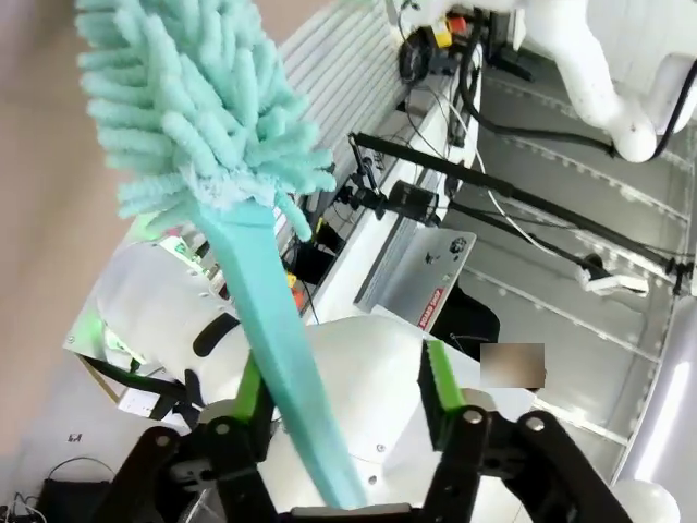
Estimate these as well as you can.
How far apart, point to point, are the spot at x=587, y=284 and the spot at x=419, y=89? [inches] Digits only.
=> 34.4
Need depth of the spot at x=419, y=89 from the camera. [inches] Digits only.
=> 38.3
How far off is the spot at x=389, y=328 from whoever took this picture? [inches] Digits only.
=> 14.4
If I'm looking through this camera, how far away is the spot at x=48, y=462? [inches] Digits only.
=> 44.6
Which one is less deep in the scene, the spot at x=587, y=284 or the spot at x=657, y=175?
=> spot at x=587, y=284
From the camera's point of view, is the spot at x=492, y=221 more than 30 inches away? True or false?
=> True.
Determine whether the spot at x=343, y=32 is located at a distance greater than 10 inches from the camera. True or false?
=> True.
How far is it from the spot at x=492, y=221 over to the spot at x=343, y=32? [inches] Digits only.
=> 38.5
